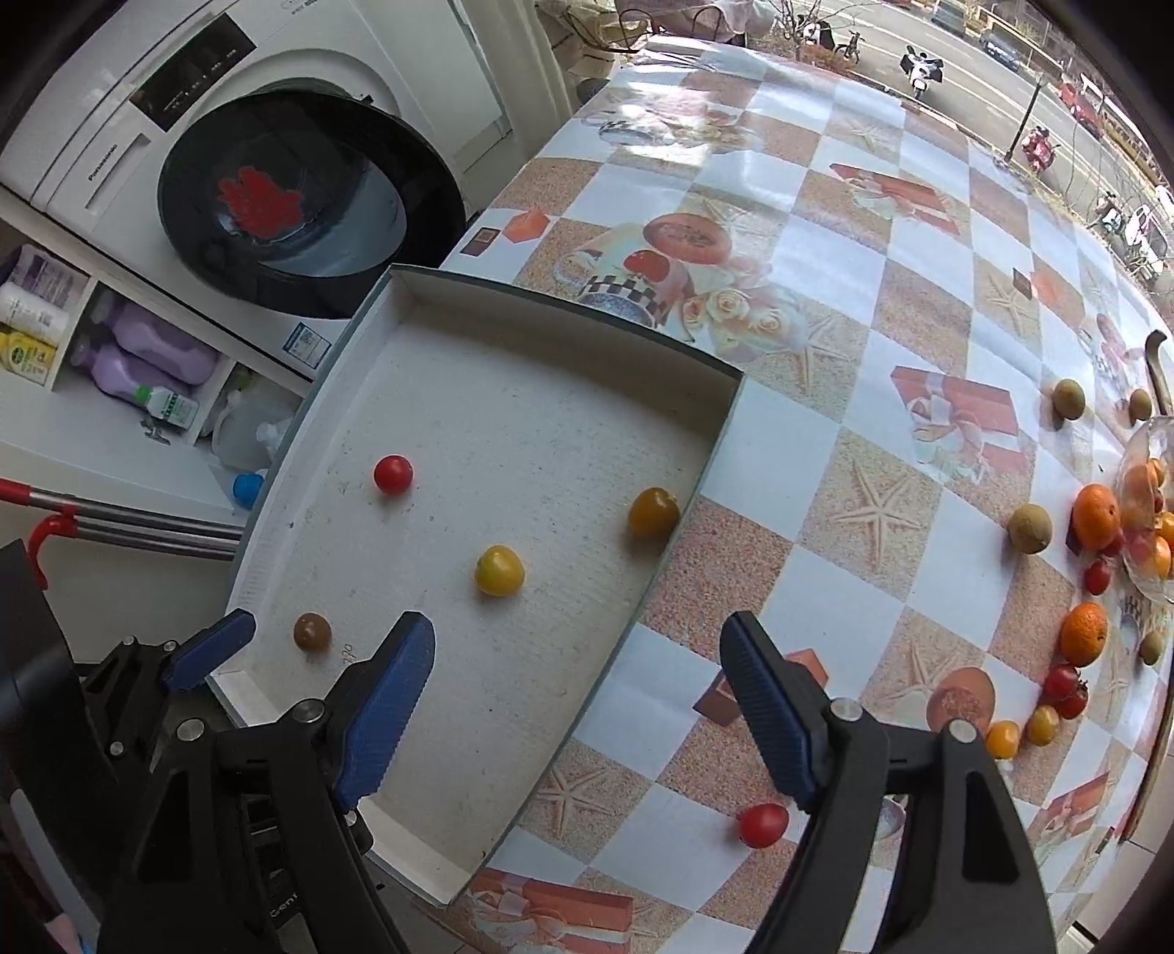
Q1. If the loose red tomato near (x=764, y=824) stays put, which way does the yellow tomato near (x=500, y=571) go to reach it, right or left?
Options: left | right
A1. right

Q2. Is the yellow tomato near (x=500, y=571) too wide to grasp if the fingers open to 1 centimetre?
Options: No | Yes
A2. Yes

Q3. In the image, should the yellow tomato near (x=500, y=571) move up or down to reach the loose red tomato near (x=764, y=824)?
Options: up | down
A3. down

